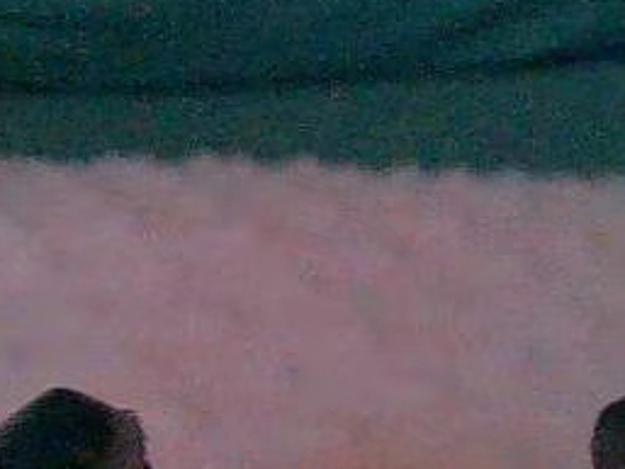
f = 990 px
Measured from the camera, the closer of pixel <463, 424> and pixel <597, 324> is pixel <463, 424>.
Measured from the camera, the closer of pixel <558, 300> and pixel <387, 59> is pixel <558, 300>.
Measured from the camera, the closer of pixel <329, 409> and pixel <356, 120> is pixel <329, 409>.
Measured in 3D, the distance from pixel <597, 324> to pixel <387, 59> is 257 mm.
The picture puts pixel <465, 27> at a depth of 429 mm.
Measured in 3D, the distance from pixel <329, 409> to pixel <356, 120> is 255 mm.
